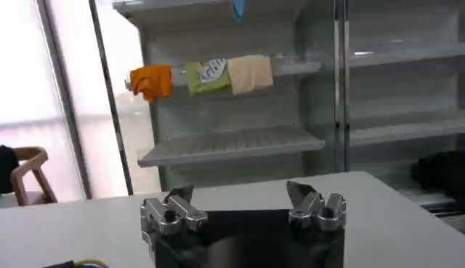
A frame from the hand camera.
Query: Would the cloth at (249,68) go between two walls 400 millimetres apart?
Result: Yes.
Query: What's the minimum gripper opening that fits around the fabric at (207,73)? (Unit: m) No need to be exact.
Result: 0.18 metres.
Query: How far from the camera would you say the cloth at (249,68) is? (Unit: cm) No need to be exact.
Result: 108 centimetres.
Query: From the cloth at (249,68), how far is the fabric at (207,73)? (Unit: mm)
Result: 191 millimetres.
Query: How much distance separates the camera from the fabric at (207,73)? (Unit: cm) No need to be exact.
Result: 108 centimetres.
